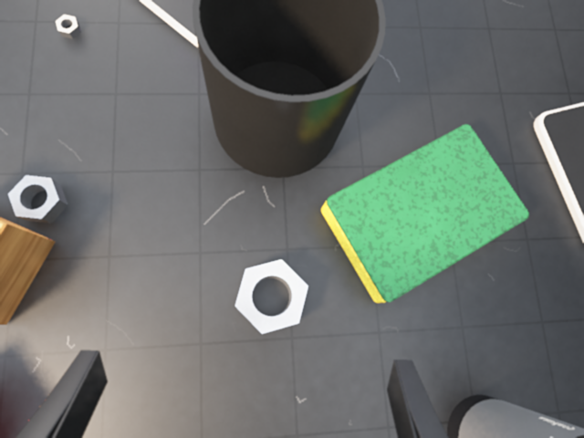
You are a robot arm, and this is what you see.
Okay, the nut at pixel (295, 296) versus the mug at pixel (285, 65): which one's closer to the camera? Answer in a sentence. -> Between the nut at pixel (295, 296) and the mug at pixel (285, 65), the one closer to the camera is the nut.
For this image, determine the depth of the sponge at pixel (422, 213). Answer in a sentence. -> The sponge at pixel (422, 213) is at a depth of 0.260m.
Between the nut at pixel (295, 296) and the sponge at pixel (422, 213), how far is it? Answer in a sentence. -> Measured point to point, the sponge at pixel (422, 213) and the nut at pixel (295, 296) are 0.095m apart.
Is the surface at (532, 194) in front of the surface at (208, 23), as seen from the camera? -> Nope.
Depth order question: does the surface at (502, 68) come after the surface at (49, 254) going away from the camera? -> Yep.
How much distance separates the camera from the surface at (414, 260)? Answer in a sentence. -> The surface at (414, 260) has a depth from the camera of 0.253m.
Estimate how far from the lens the surface at (234, 257) is. Answer in a sentence. -> The depth of the surface at (234, 257) is 0.268m.
